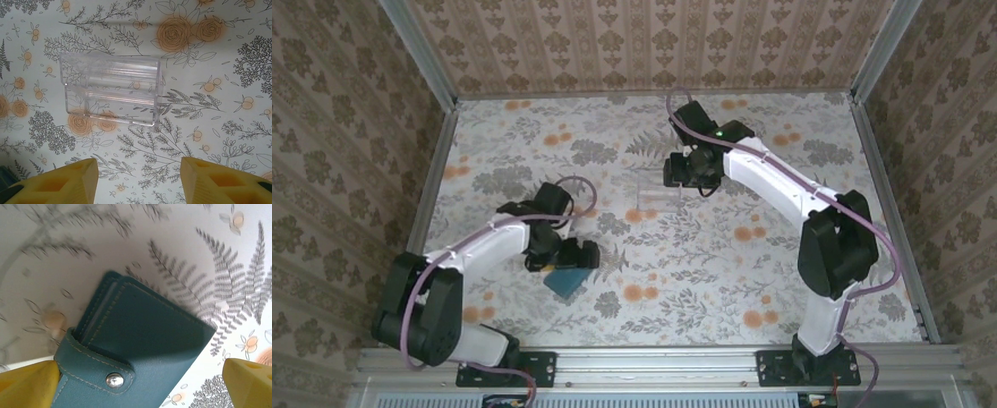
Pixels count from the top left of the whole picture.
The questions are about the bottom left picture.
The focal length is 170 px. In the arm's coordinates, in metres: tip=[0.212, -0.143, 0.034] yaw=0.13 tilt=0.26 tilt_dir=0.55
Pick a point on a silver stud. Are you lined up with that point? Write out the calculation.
Silver stud: pixel (115, 380)
Going straight down, the gripper lands at: (139, 363)
Error right in the picture ~ -0.016 m
Error up in the picture ~ -0.004 m
Picture right, in the arm's axes = (cos(yaw), sin(yaw)) = (cos(0.13), sin(0.13)) = (0.992, 0.130)
Picture up, in the arm's axes = (-sin(yaw), cos(yaw)) = (-0.130, 0.992)
Move = error right * picture right + error up * picture up = -0.016 * (0.992, 0.130) + (-0.004) * (-0.130, 0.992) = (-0.015, -0.006) m
Goal = tip + move = (0.212, -0.143) + (-0.015, -0.006) = (0.197, -0.149) m
Distance to move = sqrt((-0.015)**2 + (-0.006)**2) = 0.016 m
Lined up (within 0.02 m)? 0.016 < 0.02, so yes
